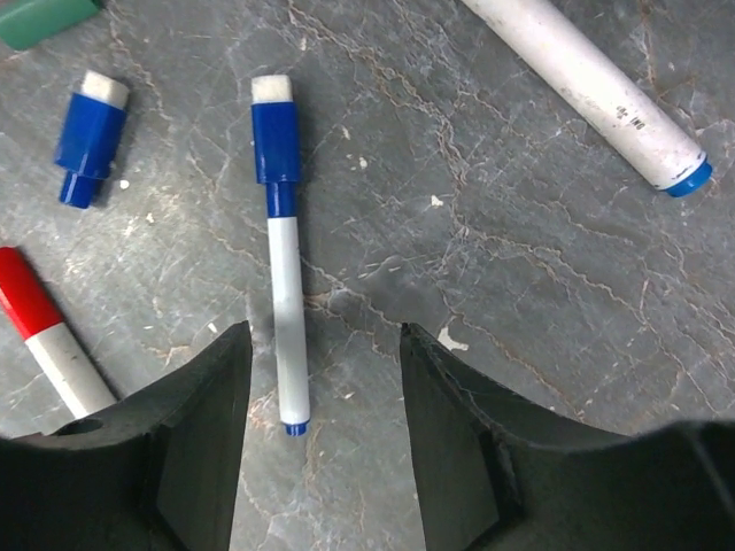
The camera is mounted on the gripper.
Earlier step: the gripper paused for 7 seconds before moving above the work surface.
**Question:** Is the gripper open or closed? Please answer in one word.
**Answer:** Open

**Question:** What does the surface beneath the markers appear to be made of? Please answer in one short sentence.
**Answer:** The surface appears to be made of grey stone or a stone-patterned material.

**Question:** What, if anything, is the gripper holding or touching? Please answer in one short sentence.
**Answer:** The gripper does not appear to be holding anything.

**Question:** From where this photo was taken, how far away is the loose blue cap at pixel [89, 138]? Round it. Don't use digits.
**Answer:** Six inches

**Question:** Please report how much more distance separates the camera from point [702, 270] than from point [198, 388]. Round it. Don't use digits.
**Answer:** Three inches

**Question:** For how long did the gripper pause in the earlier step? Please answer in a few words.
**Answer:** 7 seconds

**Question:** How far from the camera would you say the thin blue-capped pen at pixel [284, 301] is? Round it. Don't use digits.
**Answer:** Six inches

